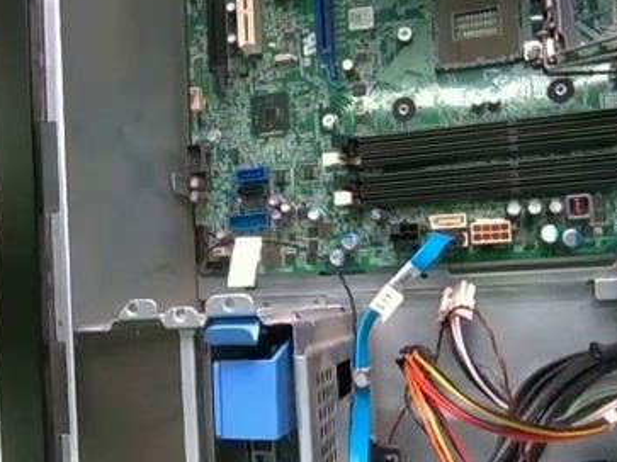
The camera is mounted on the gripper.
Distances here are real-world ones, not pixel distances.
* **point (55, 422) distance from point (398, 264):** 19 cm
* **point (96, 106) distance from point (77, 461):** 16 cm
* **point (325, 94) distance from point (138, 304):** 18 cm
